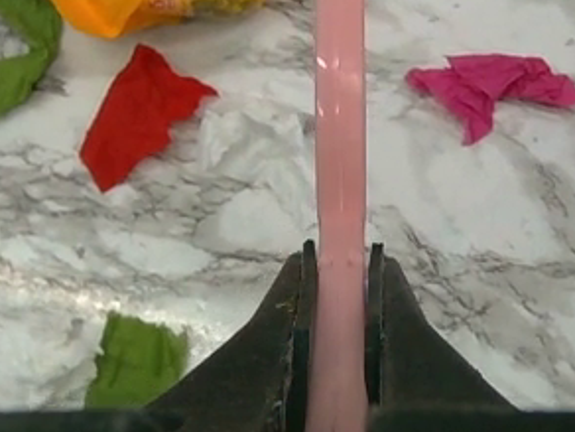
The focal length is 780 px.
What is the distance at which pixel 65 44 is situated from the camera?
58.0 centimetres

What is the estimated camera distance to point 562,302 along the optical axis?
49.2cm

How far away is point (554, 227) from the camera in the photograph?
50.7 cm

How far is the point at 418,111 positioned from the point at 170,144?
175 millimetres

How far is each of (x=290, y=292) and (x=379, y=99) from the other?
44.2cm

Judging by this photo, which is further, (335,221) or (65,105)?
(65,105)

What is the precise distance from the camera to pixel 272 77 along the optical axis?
558mm

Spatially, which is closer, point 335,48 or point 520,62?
point 335,48

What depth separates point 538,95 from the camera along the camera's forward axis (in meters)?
0.52

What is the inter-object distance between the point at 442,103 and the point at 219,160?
161mm

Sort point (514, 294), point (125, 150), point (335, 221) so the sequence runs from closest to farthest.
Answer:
point (335, 221) < point (514, 294) < point (125, 150)

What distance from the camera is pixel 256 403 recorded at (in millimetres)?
80

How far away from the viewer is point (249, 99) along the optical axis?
528 mm

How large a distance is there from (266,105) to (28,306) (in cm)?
20.1

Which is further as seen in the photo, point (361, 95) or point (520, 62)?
point (520, 62)

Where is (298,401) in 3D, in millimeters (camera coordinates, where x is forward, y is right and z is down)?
(81, 1, 19)

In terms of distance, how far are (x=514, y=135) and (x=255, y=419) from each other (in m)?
0.49

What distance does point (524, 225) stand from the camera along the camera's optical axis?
1.671ft

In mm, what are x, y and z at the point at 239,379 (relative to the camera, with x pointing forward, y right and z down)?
(88, -5, 18)

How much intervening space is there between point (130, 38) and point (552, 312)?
0.36m

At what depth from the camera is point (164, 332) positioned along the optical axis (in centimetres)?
50.3

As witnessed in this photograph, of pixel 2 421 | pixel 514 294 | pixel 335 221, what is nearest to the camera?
pixel 2 421

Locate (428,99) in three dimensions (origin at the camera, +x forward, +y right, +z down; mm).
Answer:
(543, 101, -83)
